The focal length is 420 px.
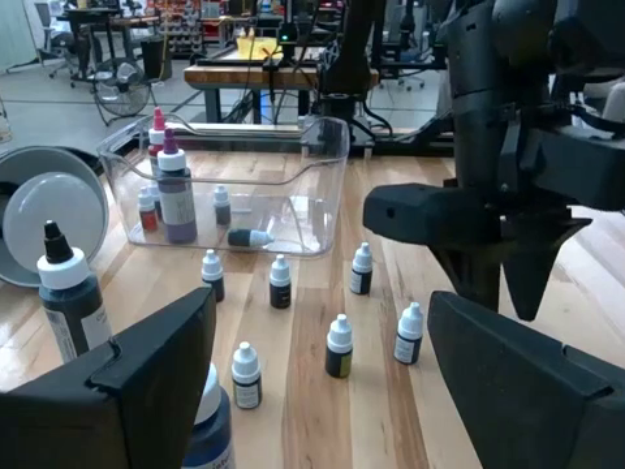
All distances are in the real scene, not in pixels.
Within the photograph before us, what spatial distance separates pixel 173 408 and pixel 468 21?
0.831ft

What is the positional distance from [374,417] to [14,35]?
621.2cm

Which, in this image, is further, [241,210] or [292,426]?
[241,210]

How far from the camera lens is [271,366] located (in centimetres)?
30.3

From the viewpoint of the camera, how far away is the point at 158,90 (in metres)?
4.920

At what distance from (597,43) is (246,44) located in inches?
93.92

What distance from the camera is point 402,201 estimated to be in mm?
234

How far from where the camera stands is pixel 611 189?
0.205 meters

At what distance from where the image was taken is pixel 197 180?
0.420 meters

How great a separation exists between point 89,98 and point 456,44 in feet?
17.713

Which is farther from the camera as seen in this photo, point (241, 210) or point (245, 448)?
point (241, 210)

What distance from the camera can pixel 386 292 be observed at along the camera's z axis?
39.1cm

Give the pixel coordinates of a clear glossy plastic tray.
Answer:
(315, 196)

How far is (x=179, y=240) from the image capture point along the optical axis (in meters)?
0.453

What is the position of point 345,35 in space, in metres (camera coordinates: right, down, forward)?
(0.047, -0.283, 0.604)

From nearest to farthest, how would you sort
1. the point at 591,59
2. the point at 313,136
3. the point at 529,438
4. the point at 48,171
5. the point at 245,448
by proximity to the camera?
1. the point at 529,438
2. the point at 591,59
3. the point at 245,448
4. the point at 48,171
5. the point at 313,136

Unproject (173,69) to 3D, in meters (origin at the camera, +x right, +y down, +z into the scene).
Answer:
(-1.746, -2.070, 5.211)

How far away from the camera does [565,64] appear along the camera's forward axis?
0.201 metres
